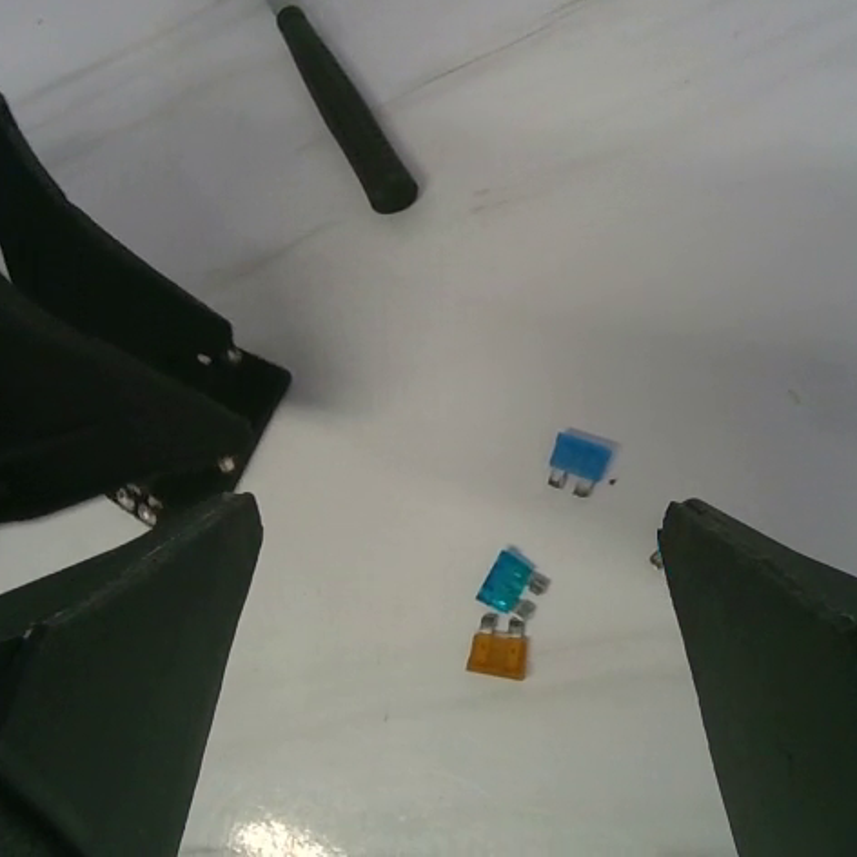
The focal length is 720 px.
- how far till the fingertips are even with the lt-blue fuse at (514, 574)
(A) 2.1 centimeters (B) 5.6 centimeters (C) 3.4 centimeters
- C
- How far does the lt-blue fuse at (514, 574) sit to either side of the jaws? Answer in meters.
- 0.019 meters to the right
